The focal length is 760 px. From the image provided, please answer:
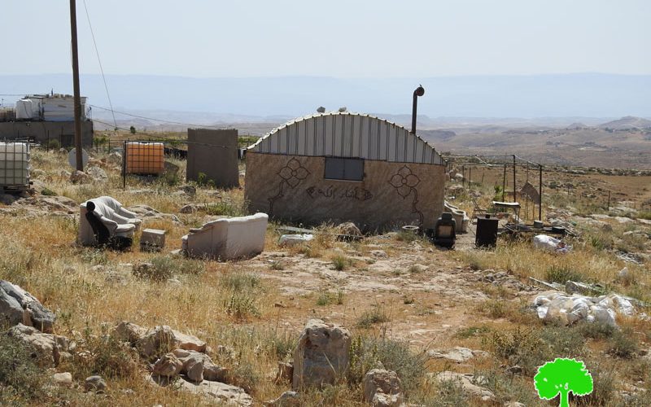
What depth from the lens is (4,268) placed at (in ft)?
32.9

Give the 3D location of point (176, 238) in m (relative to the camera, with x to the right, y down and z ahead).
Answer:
(-3.34, 0.80, 17.05)

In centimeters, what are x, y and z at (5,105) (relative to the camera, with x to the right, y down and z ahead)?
(-2247, -688, 5325)

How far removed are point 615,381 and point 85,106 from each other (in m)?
44.1

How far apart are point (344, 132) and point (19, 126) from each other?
101 ft

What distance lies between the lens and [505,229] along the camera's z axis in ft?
65.6

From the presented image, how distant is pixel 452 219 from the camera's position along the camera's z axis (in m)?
19.0

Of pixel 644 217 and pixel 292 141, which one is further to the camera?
pixel 644 217

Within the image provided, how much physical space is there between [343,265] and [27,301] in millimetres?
8147

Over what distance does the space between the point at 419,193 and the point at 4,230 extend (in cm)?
1146

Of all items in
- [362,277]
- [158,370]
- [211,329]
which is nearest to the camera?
[158,370]

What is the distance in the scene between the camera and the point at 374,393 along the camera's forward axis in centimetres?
644

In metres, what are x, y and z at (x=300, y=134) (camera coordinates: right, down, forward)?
(-0.73, -2.01, 22.22)

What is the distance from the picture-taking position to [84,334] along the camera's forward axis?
752 centimetres

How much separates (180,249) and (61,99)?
1467 inches

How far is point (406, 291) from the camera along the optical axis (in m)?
13.5

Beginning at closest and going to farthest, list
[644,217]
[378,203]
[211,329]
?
[211,329], [378,203], [644,217]

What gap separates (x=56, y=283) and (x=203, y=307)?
189 cm

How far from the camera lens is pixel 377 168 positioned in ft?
72.4

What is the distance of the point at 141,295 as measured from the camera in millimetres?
9953

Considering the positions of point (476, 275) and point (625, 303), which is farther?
point (476, 275)

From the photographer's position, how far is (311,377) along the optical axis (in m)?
6.84

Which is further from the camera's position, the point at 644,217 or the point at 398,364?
the point at 644,217
